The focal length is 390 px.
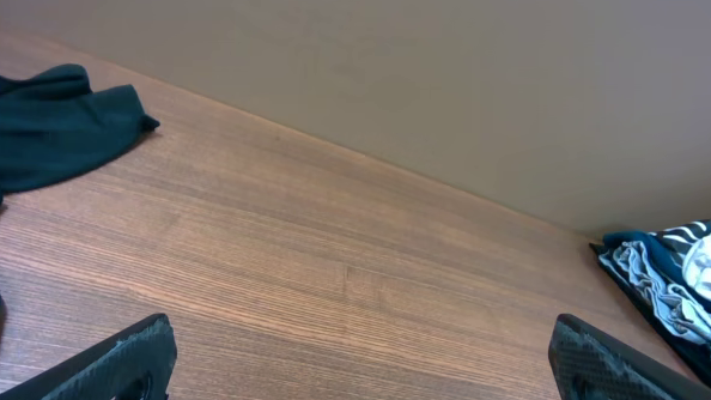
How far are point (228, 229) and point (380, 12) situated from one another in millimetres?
349

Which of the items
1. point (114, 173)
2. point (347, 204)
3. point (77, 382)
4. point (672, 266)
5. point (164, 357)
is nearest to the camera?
point (77, 382)

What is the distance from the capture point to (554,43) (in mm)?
525

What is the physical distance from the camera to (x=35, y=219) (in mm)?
291

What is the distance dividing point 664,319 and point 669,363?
0.064m

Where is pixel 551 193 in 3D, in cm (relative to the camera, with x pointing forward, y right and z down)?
(67.1, 34.4, -1.2)

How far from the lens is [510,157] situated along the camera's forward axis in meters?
0.632

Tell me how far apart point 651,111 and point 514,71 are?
23.2 centimetres

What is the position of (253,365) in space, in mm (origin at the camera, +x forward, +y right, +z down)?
(263, -69, 112)

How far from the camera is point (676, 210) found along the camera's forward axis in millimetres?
680

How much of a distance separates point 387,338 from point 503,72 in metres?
0.420

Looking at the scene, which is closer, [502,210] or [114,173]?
[114,173]

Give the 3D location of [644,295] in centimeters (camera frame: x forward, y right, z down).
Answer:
(55.0, 42.2, 13.9)

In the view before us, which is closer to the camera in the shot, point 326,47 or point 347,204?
point 347,204

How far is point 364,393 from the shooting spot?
0.912ft

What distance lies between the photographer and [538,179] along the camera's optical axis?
25.79 inches

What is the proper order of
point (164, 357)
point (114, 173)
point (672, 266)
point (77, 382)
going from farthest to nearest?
1. point (672, 266)
2. point (114, 173)
3. point (164, 357)
4. point (77, 382)

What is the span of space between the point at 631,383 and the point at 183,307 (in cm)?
27.6

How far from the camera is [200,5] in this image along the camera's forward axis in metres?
0.515

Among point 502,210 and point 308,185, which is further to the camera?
point 502,210

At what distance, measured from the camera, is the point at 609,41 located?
519 mm

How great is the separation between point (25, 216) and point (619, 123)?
73.3 centimetres

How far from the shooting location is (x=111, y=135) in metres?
0.393
